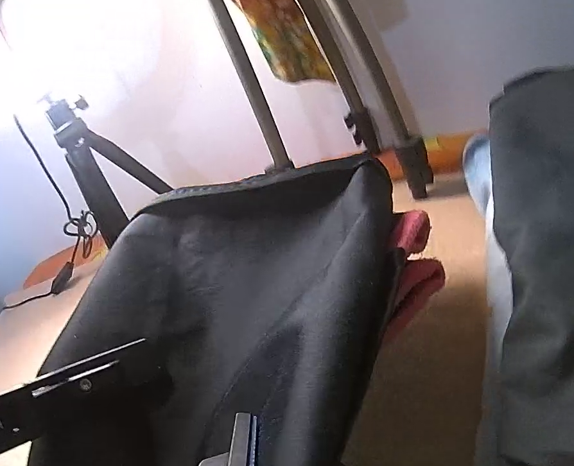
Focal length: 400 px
The range from the camera to pixel (170, 395) is 0.140 m.
The z-distance from the camera to pixel (74, 268) is 0.527 m.
Seen from the camera, of pixel (53, 38) and pixel (451, 429) the further one is pixel (53, 38).
Pixel (558, 408) is at a depth of 0.095 m.
The estimated depth of pixel (53, 158) from the camera is 0.469 m.
